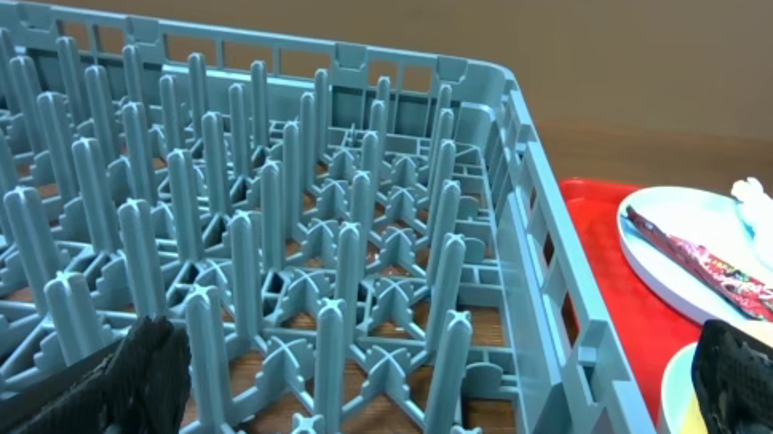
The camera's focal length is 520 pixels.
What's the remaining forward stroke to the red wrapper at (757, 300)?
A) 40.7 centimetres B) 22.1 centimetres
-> B
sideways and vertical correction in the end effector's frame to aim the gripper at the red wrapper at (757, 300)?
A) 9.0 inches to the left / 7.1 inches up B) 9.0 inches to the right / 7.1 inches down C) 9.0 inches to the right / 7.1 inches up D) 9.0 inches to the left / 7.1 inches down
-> B
